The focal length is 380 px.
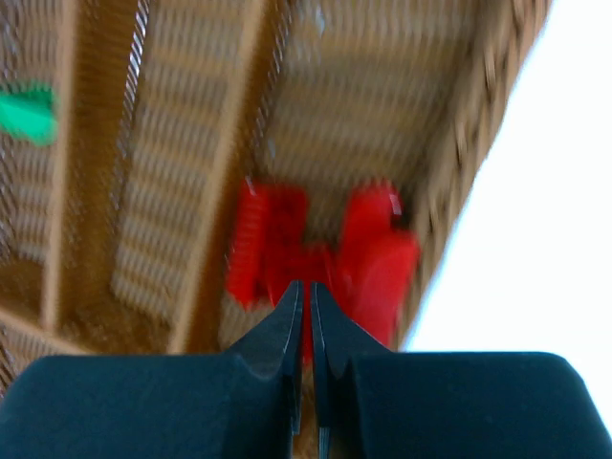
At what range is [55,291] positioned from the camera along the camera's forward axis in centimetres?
21.6

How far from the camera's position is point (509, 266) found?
0.658ft

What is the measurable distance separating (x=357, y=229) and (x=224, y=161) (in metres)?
0.07

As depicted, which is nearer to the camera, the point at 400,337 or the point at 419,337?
the point at 400,337

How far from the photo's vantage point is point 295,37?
19.4 centimetres

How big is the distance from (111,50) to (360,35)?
13.2 cm

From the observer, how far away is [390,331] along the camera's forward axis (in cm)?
15.4

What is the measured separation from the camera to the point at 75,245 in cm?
22.0

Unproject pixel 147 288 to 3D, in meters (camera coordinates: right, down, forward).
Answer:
(-0.114, 0.037, 0.258)

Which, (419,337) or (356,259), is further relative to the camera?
(419,337)

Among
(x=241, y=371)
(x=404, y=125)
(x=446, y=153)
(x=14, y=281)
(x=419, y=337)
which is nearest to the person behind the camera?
(x=241, y=371)

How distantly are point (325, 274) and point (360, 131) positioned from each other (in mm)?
77

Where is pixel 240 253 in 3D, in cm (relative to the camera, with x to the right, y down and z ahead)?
(-3.7, 1.0, 19.5)

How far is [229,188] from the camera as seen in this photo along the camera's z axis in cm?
17.9

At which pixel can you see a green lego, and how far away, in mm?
(29, 113), 208 mm

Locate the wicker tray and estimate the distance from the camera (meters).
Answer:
(460, 144), 0.139 meters

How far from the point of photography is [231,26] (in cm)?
20.0

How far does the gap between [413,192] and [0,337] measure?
13.48 inches

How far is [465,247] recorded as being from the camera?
8.03 inches
